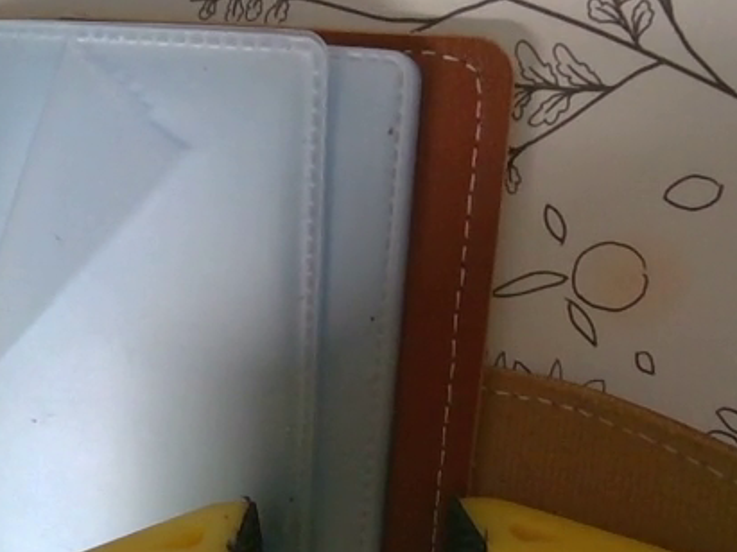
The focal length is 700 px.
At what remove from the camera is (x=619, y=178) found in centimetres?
8.6

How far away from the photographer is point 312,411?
0.294 ft

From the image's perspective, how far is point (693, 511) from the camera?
0.09 metres

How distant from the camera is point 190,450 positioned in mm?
94

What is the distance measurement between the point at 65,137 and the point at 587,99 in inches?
2.57

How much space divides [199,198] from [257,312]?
0.02m

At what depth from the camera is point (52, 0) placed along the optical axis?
9.5 centimetres

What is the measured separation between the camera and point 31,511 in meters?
0.10

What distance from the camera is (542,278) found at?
0.09m

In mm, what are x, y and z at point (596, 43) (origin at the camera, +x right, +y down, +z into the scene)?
(27, -28, 84)

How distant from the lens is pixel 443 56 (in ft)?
0.27

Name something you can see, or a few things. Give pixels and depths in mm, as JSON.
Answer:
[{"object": "tan strap", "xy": [632, 463], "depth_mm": 89}]

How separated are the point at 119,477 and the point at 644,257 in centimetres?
7.6

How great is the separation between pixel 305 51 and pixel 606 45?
36 millimetres

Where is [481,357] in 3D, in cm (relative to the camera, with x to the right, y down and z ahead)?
(1.4, 1.0, 8.9)
